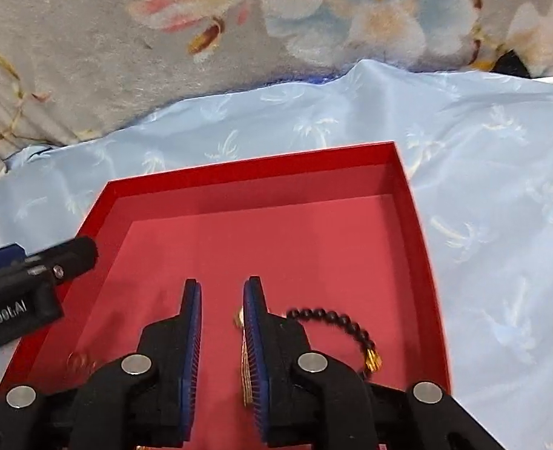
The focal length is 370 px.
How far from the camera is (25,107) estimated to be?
43.9 centimetres

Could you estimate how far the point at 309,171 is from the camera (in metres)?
0.282

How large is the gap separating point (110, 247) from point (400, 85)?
0.305 metres

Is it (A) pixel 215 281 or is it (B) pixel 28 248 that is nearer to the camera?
(A) pixel 215 281

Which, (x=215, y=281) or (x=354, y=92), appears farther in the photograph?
(x=354, y=92)

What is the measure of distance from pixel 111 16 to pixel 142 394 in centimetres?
40.2

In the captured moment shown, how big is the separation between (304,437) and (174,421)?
0.089 ft

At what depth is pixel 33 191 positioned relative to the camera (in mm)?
392

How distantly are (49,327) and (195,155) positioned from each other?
0.211 meters

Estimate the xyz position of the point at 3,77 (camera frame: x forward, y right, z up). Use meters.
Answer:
(0.395, -0.378, 0.206)

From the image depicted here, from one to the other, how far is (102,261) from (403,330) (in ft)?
0.761

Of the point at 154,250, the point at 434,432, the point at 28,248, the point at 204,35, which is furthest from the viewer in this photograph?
the point at 204,35

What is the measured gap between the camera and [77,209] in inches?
13.82

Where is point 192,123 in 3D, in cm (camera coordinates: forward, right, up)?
(40.8, -9.4, 11.5)

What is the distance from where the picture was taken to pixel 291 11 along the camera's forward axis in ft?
1.093

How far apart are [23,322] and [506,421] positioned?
0.227 meters

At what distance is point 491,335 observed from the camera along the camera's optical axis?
7.55 inches

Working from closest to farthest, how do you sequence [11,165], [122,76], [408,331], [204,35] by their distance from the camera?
[408,331] → [204,35] → [122,76] → [11,165]

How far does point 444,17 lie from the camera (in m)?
0.316

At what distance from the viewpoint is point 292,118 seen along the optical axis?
35.1 centimetres

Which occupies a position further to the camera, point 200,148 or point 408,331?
point 200,148

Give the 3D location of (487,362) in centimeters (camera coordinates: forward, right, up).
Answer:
(18.2, 12.4, -7.9)

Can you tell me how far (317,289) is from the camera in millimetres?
244
